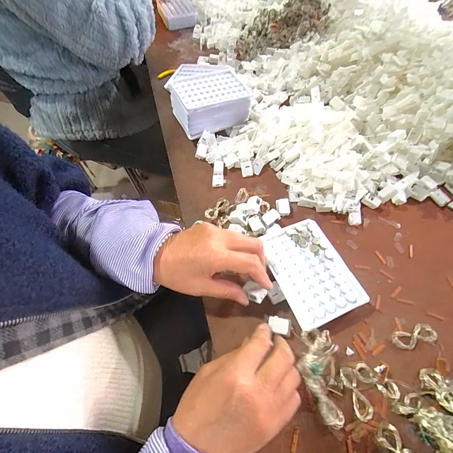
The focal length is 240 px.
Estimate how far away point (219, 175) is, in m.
0.426
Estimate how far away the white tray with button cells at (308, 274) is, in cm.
32.3
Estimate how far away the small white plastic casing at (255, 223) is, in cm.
36.8
